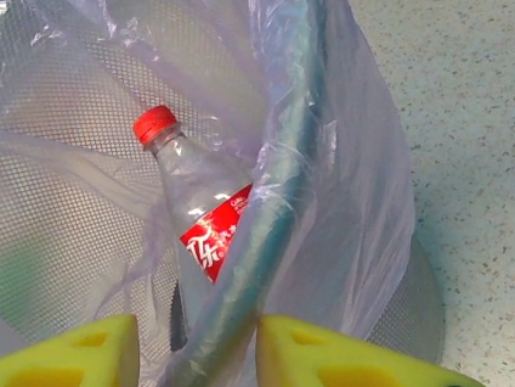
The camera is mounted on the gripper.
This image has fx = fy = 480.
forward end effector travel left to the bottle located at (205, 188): 8 inches
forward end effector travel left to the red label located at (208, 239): 7 inches
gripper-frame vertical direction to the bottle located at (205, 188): down
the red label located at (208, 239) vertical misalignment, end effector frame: down: 4 inches
